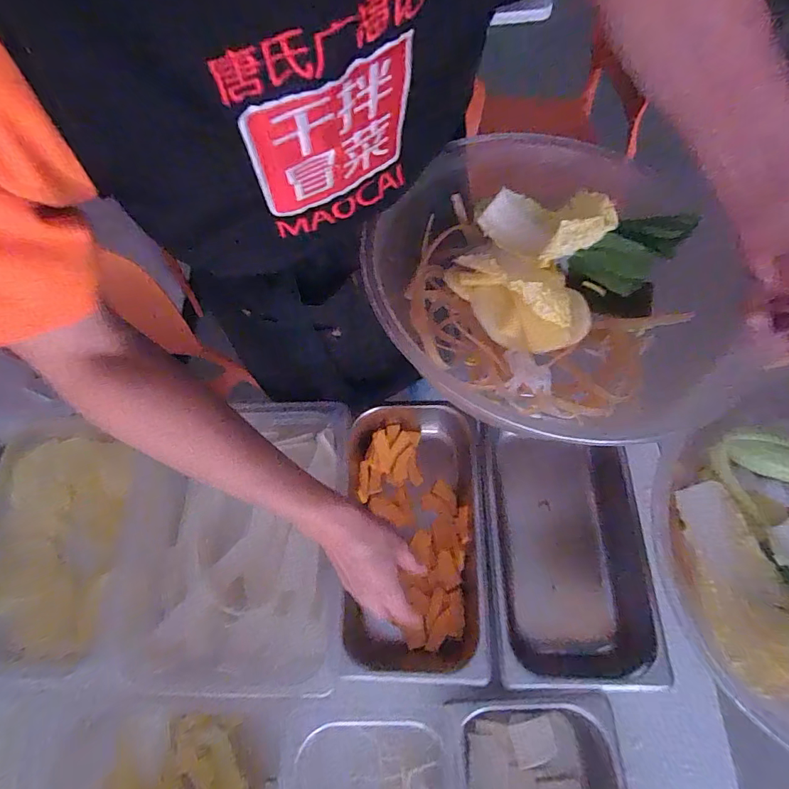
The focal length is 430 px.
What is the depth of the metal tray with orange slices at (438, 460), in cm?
55.2
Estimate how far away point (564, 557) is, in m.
0.49
